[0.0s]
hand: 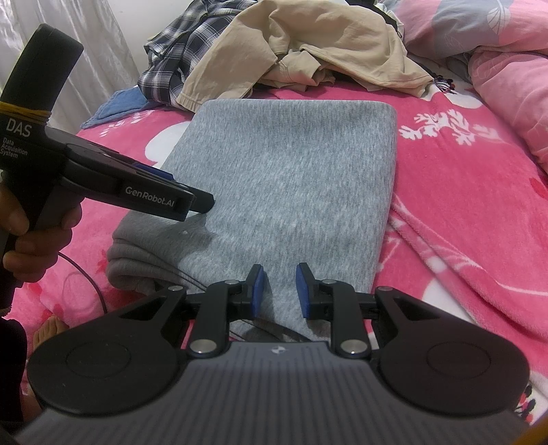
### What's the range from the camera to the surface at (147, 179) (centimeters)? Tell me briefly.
Looks like 14 centimetres.

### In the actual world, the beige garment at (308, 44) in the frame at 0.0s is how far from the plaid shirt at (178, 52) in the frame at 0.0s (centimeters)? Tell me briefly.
Looks like 24 centimetres.

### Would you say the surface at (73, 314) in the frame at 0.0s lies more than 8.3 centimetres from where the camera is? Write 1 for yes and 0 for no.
1

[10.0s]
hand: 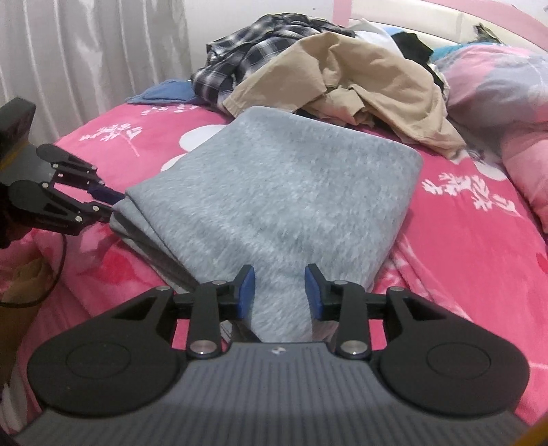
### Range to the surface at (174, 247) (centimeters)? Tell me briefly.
It's about 15 centimetres away.

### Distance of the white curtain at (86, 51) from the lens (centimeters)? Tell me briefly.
Maybe 86 centimetres.

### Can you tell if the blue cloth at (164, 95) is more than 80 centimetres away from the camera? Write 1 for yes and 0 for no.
0

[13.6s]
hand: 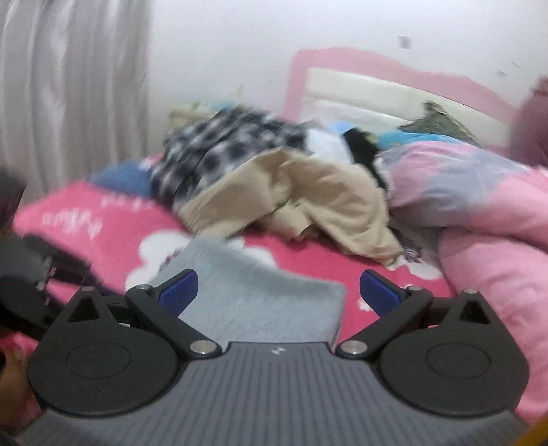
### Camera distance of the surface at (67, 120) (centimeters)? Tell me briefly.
Close to 96 centimetres.

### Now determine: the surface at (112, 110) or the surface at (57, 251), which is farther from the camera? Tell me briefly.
The surface at (112, 110).

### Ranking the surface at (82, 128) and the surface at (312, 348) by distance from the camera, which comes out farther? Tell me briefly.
The surface at (82, 128).

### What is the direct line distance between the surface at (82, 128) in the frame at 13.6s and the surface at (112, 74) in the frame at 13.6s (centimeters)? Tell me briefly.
Just about 35 centimetres.

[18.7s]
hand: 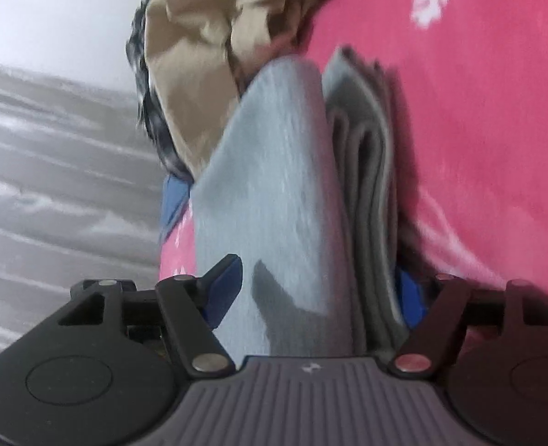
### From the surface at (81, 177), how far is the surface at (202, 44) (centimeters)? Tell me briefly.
Looks like 135 centimetres.

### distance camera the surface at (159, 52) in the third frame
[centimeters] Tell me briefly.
Its depth is about 136 centimetres.

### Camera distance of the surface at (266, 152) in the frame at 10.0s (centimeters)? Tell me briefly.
It's 22 centimetres away.

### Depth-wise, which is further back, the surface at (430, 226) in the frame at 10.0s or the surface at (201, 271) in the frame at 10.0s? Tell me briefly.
The surface at (430, 226) in the frame at 10.0s, by depth.

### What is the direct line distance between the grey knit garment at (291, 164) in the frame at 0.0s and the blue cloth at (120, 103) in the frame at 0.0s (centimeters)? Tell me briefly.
Just about 53 centimetres.

